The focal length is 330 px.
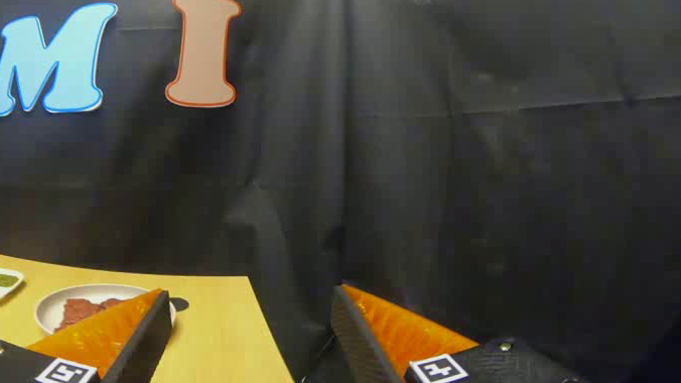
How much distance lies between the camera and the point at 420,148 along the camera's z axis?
2.185 ft

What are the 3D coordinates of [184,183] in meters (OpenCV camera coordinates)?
(-0.284, -0.013, 0.559)

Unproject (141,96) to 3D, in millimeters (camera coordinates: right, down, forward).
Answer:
(-358, -200, 500)

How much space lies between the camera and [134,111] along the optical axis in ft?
1.64

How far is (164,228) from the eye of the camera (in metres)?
0.55

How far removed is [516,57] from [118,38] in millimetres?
842

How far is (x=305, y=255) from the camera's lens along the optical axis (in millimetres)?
648

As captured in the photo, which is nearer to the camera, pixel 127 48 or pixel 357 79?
pixel 127 48

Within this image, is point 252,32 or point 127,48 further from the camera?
point 252,32

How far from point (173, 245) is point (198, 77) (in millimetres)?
375

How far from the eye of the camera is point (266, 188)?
616mm

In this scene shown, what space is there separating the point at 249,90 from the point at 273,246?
1.163ft

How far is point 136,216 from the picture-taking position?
52.6cm

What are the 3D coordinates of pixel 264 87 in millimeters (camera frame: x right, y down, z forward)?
(-144, -237, 610)

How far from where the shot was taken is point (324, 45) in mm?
607

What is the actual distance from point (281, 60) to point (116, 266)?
578 mm

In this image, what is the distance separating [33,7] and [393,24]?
817mm

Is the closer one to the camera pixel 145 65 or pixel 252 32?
pixel 145 65

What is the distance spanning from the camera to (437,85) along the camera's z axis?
2.204 ft

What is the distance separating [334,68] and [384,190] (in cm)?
29.6

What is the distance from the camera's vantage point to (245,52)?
0.59m
